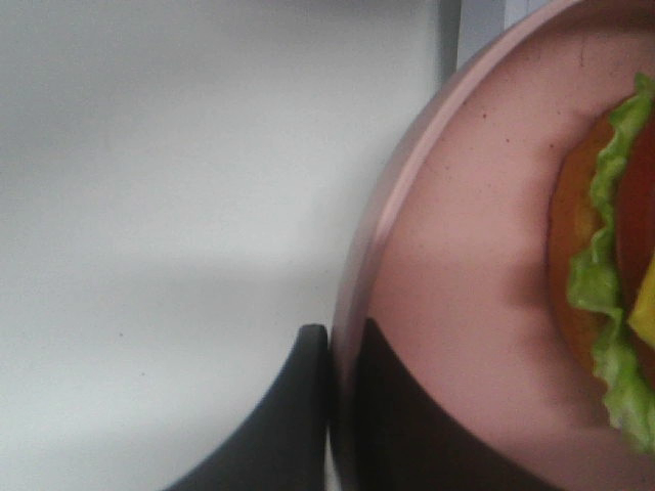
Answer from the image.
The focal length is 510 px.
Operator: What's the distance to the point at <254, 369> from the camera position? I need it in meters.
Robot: Roughly 0.199 m.
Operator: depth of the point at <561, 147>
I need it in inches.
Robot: Roughly 5.8 in.
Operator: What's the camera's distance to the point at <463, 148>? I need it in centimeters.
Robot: Roughly 13.5 cm.
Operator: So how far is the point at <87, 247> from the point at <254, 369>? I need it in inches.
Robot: Roughly 3.0 in.
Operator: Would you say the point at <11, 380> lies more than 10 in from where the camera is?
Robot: No.
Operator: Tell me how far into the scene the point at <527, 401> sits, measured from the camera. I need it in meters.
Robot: Roughly 0.150 m.
